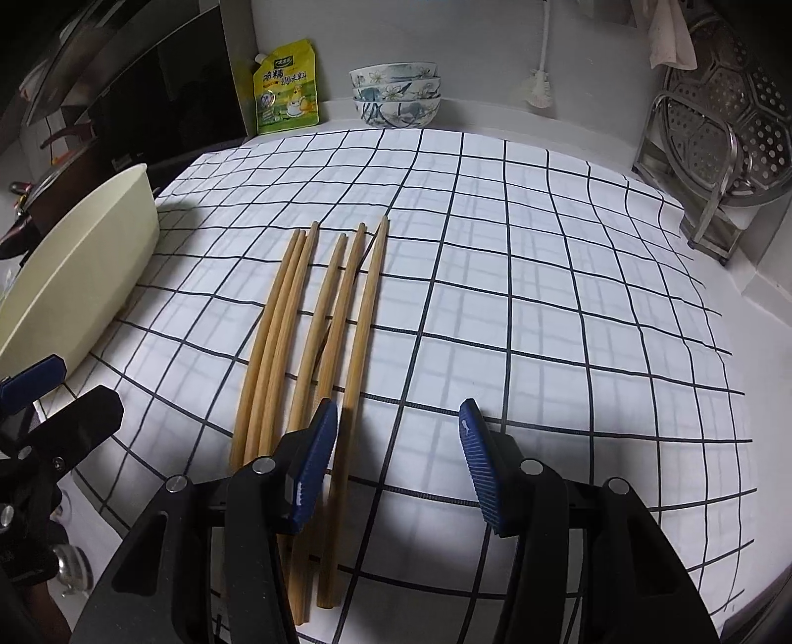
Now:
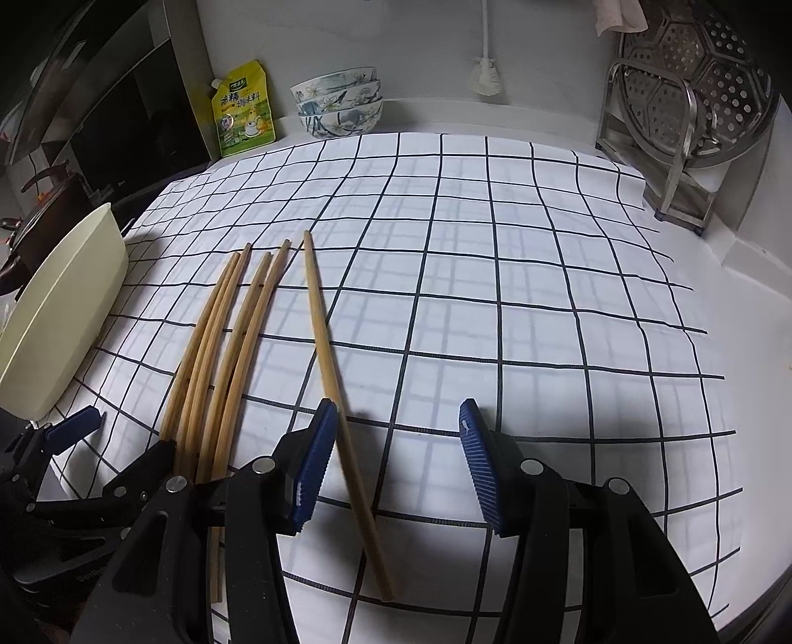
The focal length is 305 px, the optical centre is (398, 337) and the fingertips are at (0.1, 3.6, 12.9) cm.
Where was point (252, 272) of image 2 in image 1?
[326, 252]
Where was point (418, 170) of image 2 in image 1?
[481, 172]
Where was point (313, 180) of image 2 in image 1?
[375, 166]
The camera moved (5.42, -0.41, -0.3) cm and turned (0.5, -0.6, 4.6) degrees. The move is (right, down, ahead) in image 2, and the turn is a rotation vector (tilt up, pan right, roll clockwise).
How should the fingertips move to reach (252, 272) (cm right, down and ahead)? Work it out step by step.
In image 1: (326, 252)
Lens distortion: too large to triangulate
Depth ≈ 20.0 cm
Right of the camera ≈ -10.6 cm
Down from the camera ≈ -4.8 cm
From the fingertips = (right, down, depth) − fingertips = (-10.6, -4.8, 20.0) − (0.1, 3.6, 12.9) = (-10.7, -8.4, 7.1) cm
Would the fingertips close on that exact spot? no
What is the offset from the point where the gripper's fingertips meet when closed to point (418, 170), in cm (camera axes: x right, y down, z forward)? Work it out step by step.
In image 1: (481, 172)
Lens distortion: too large to triangulate
Depth ≈ 26.7 cm
Right of the camera ≈ 2.0 cm
Down from the camera ≈ -16.5 cm
From the fingertips = (right, down, depth) − fingertips = (2.0, -16.5, 26.7) − (0.1, 3.6, 12.9) = (1.9, -20.1, 13.8) cm
Would the fingertips close on that exact spot? no
